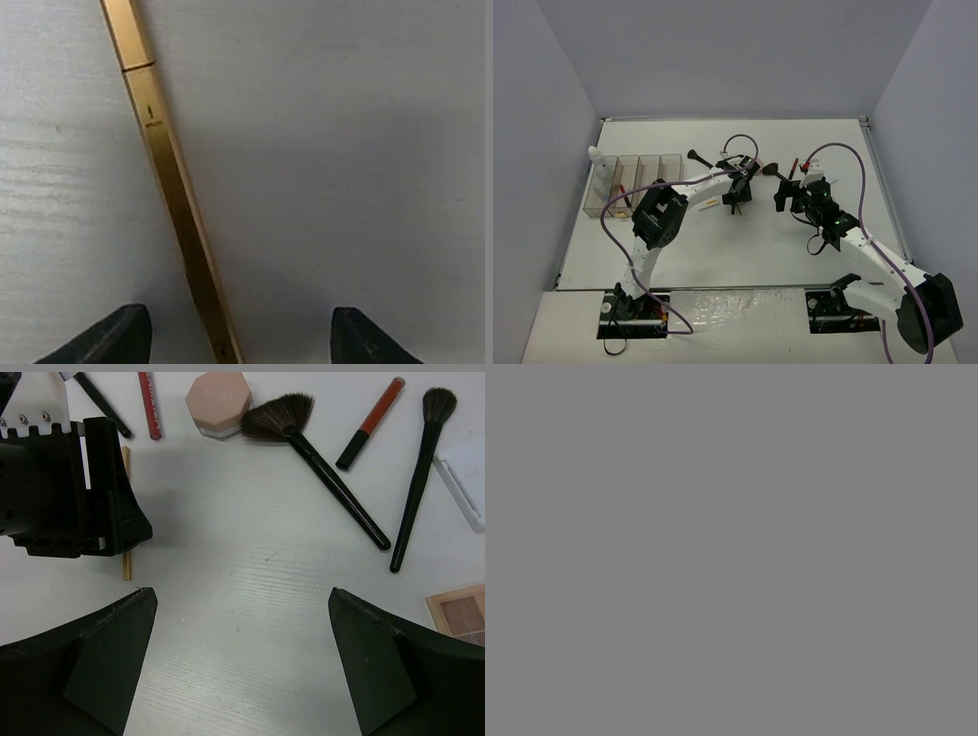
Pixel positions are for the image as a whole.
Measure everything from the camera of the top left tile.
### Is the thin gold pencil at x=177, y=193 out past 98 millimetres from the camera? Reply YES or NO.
YES

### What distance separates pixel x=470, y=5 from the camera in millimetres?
126 millimetres

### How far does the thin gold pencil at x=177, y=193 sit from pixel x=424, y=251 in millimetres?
58 millimetres

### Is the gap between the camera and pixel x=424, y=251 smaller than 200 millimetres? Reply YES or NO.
YES

